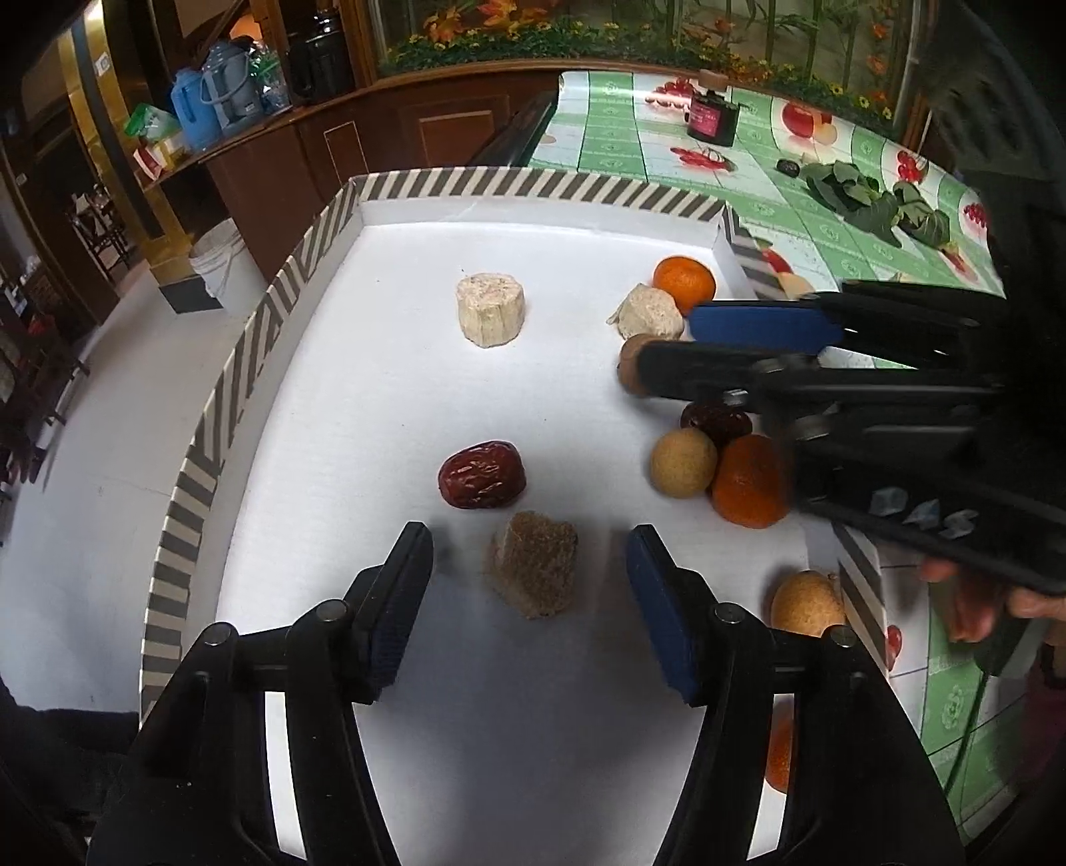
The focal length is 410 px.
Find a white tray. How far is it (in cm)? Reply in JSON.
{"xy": [374, 194], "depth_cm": 20.0}
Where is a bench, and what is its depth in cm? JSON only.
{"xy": [626, 139], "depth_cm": 34.0}
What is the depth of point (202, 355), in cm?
129.3
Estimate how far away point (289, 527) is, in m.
0.127
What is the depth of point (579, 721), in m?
0.101
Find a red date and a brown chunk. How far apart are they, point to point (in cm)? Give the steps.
Red date: at (482, 475), depth ≈ 12.6 cm
Brown chunk: at (533, 569), depth ≈ 11.0 cm
Gap in the image plane ≈ 2.9 cm
Depth gap = 12.6 - 11.0 = 1.6 cm
Straight-line distance = √(gap in the image plane² + depth gap²) = √(2.9² + 1.6²) = 3.3 cm
